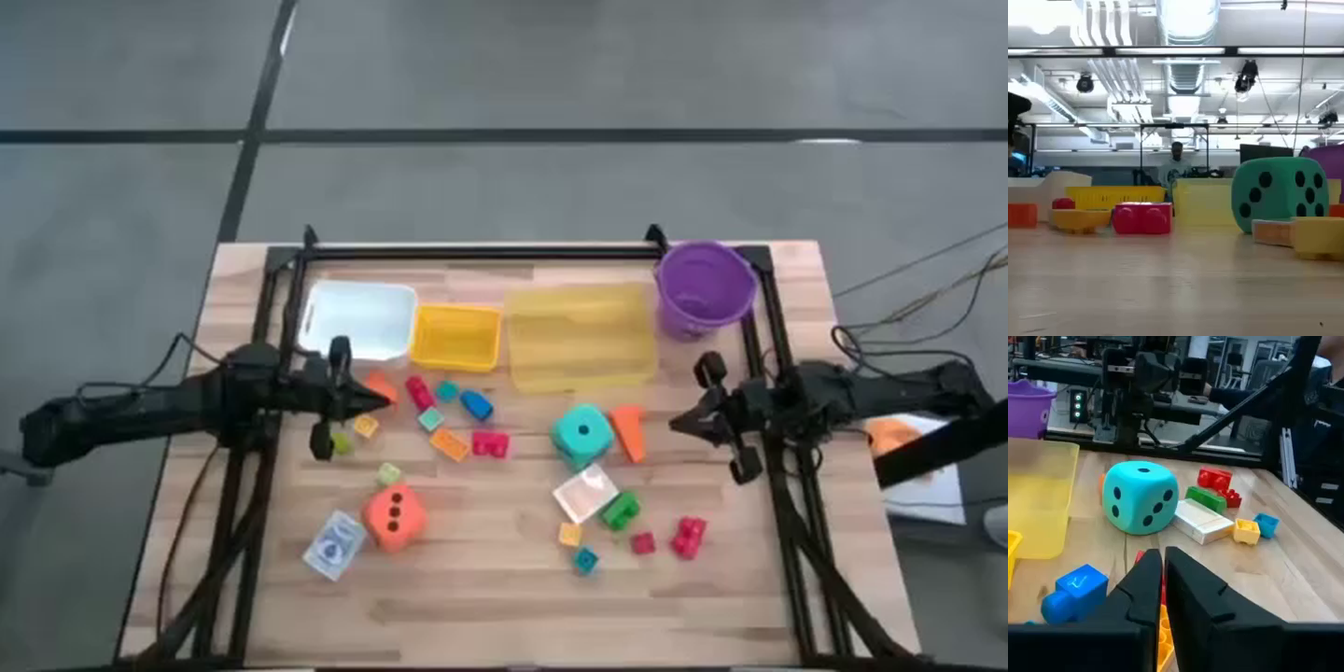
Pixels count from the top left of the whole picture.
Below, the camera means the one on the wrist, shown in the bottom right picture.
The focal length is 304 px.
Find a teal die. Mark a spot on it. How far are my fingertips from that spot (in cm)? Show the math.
Where the fingertips would meet: at (1162, 560), depth ≈ 11.0 cm
Teal die: at (1139, 496), depth ≈ 37.7 cm
Forward = object depth - fingertip depth = 37.7 - 11.0 = 26.7 cm
Right of the fingertips ≈ -0.3 cm
Down from the fingertips ≈ -3.2 cm
Distance = √(forward² + right² + down²) = √(26.7² + (-0.3)² + (-3.2)²) = 26.9 cm
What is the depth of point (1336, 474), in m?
0.782
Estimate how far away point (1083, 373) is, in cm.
115.8
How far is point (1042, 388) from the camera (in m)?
0.623
